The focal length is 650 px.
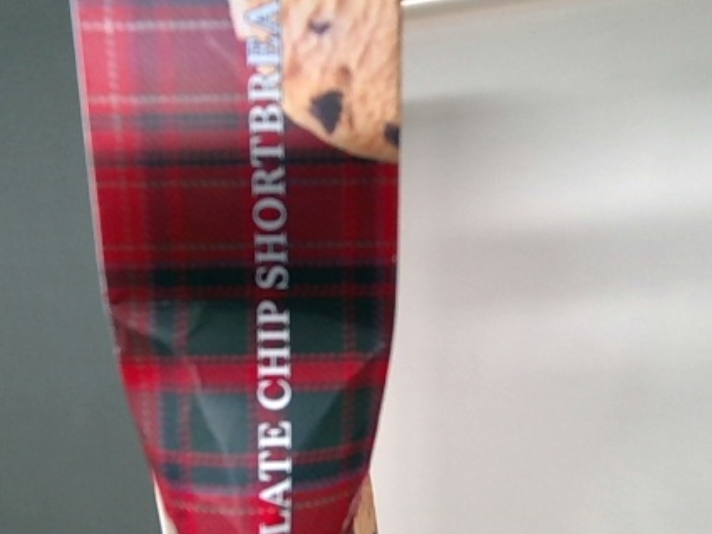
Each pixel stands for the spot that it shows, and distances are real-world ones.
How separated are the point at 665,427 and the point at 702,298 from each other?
2.03 inches

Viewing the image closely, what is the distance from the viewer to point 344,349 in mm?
81

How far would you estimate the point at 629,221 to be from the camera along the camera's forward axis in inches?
9.55

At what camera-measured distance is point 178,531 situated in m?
0.085

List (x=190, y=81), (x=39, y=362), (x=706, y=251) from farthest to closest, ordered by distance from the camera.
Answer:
(x=39, y=362) > (x=706, y=251) > (x=190, y=81)

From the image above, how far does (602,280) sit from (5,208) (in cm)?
25.3

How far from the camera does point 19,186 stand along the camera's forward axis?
0.926 ft

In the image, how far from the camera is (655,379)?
24.9 cm

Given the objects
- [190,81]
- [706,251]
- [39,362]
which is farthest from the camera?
[39,362]

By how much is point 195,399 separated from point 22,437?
0.266 m

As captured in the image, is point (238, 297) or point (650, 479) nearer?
point (238, 297)

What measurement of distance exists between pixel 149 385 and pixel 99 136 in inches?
1.23

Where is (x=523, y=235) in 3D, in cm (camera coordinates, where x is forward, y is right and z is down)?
(24.9, 6.3, -1.2)

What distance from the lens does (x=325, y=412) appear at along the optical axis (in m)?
0.082

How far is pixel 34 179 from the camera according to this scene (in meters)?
0.281

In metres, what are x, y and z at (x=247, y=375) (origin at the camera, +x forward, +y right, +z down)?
(0.081, -0.014, 0.014)

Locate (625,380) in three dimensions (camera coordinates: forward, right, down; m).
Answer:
(0.251, 0.103, 0.044)

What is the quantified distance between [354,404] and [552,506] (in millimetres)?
211

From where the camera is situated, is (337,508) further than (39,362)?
No

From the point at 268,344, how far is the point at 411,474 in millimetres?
207

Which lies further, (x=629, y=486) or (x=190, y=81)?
(x=629, y=486)

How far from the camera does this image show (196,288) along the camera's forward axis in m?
0.080

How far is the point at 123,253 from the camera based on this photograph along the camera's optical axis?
79mm
